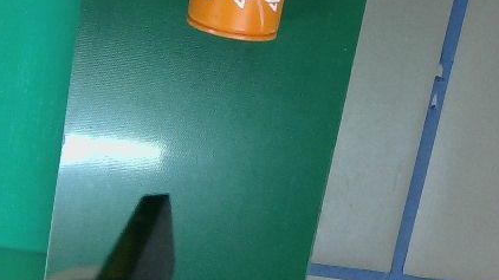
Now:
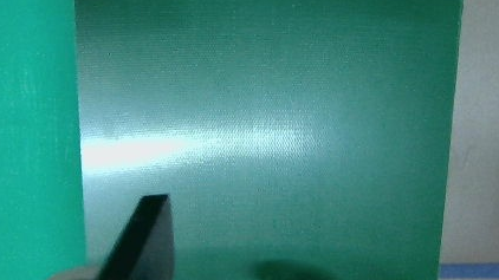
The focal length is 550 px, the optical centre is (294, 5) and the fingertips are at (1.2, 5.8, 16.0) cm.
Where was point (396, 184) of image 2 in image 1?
[287, 194]
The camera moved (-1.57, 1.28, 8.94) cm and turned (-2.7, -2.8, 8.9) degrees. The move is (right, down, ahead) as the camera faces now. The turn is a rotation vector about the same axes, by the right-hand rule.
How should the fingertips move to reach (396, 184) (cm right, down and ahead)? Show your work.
Same point in image 1: (287, 194)
Lens distortion: small
Without the rotation = (287, 194) rotated by (2.7, 2.8, -8.9) degrees = (341, 163)
Disparity in x = 341 − 396 = -55 px
Pixels from centre = 341 − 294 = 47 px
Depth = (focal length × move right − pixels from centre × move ahead) / disparity = (550 × (-1.57) − 47 × 8.94) / (-55) = (-863.5 − 420.18) / (-55) = -1283.68 / (-55) = 23.3 cm
Right of the camera = (x − centre x) × depth / focal length = (396 − 294) × 23.3 / 550 = 4.3 cm
Down from the camera = (y − centre y) × depth / focal length = (184 − 5) × 23.3 / 550 = 7.6 cm
From the fingertips = (right, down, depth) − fingertips = (4.3, 7.6, 23.3) − (1.2, 5.8, 16.0) = (3.1, 1.8, 7.3) cm
Would the fingertips close on that exact spot? no
